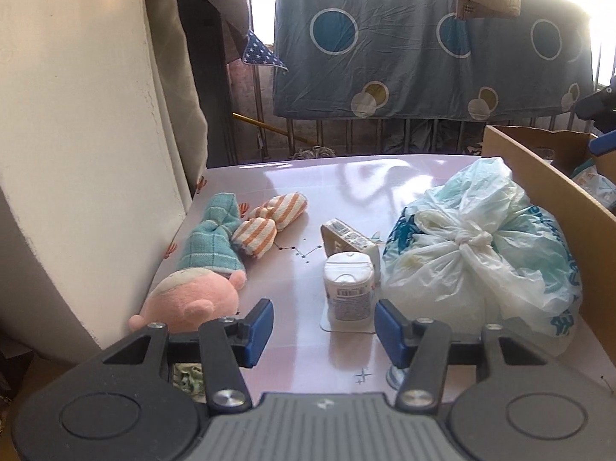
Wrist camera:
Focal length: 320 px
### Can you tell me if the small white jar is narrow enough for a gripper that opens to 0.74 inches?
No

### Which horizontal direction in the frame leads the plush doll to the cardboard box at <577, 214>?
Right

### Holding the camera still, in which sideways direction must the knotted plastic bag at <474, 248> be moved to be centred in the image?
Left

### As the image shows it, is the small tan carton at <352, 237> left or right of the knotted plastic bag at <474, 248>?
Left

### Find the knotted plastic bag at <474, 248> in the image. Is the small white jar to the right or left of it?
Left

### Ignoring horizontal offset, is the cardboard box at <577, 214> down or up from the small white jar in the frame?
Up

